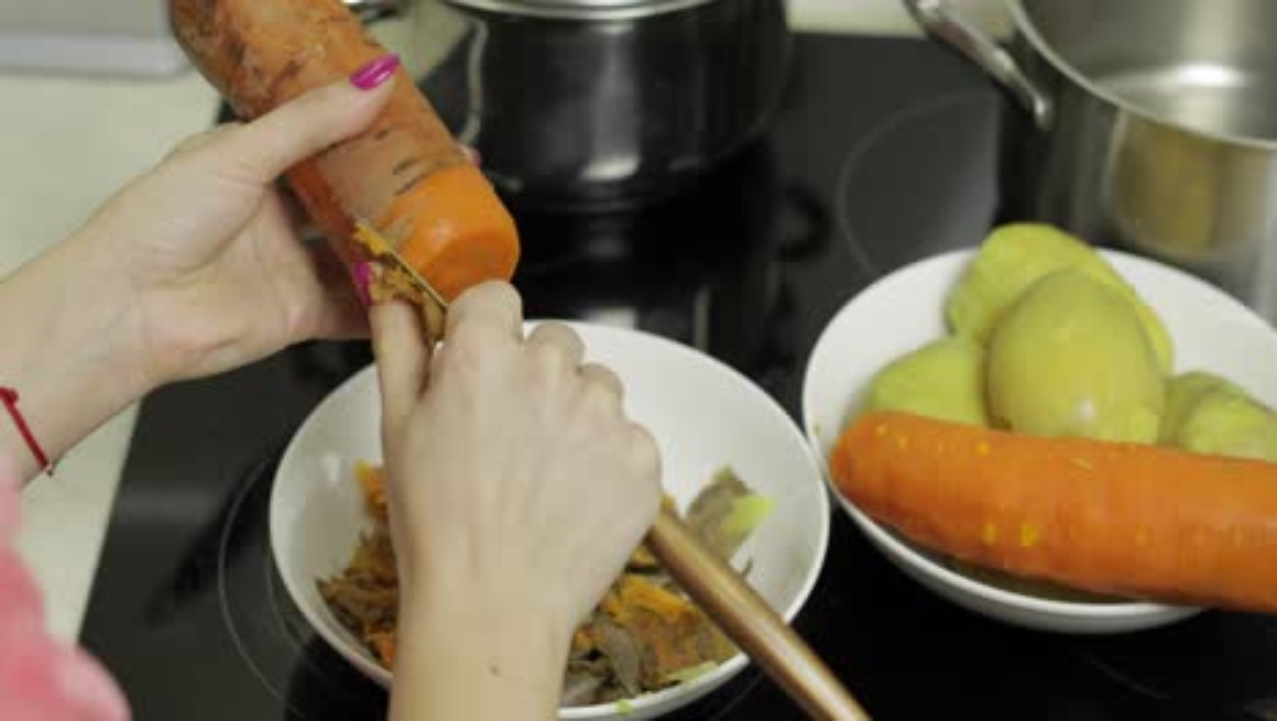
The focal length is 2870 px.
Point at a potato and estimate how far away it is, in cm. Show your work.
Pixel: (1027, 269)
Endpoints: (967, 271), (1161, 320)
Size in the image = √((1161 − 967)² + (320 − 271)²) = 200 px
Physical size ≈ 7.5 cm
Distance = focal length × physical size / size in the image = 2870 × 7.5 / 200 = 107.6 cm
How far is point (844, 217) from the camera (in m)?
1.196
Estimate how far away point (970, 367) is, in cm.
105.7
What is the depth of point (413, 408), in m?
0.871
